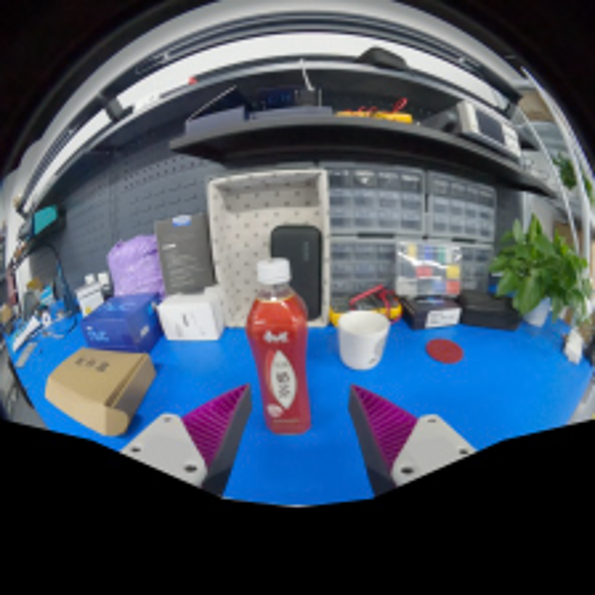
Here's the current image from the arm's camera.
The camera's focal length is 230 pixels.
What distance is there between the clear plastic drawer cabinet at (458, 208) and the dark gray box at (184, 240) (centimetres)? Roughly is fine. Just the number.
73

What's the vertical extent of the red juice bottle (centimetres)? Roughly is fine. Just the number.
22

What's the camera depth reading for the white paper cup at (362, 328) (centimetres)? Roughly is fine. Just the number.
42

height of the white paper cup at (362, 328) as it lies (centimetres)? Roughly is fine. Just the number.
9

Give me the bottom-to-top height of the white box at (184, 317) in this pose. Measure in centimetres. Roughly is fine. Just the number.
10

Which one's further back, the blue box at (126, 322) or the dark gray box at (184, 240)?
dark gray box

